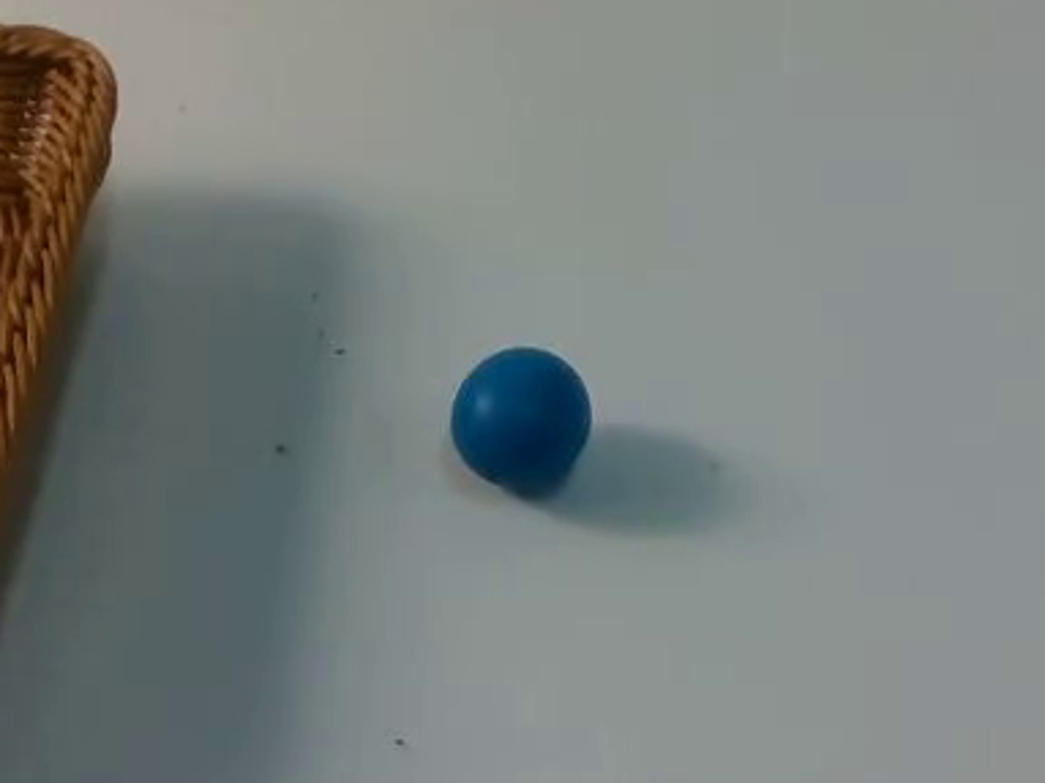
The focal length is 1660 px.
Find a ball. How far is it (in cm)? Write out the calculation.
Position in the image: (522, 407)
Edges: (489, 481), (553, 354)
Size in the image = √((553 - 489)² + (481 - 354)²) = 142 px
True size ≈ 4.3 cm
Distance from the camera = focal length × true size / size in the image = 1660 × 4.3 / 142 = 50.3 cm
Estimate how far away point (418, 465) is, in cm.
53.2
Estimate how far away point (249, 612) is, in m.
0.494
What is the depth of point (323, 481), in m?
0.528
